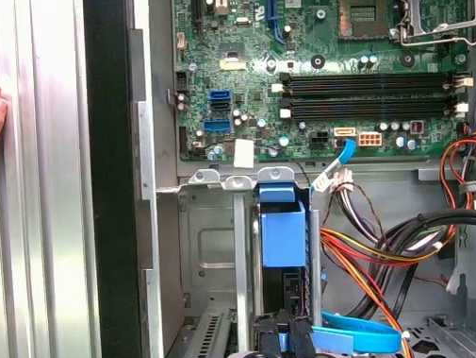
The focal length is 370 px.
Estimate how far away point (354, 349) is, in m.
0.203
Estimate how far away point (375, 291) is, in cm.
26.7
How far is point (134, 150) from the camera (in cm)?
16.5
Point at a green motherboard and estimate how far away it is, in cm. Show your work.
Pixel: (293, 64)
Opposite edges: (175, 64), (467, 64)
Span in the image = 467 - 175 = 292 px
Real span ~ 24.4 cm
Depth = focal length * real span / span in the image = 370 * 24.4 / 292 = 30.9 cm
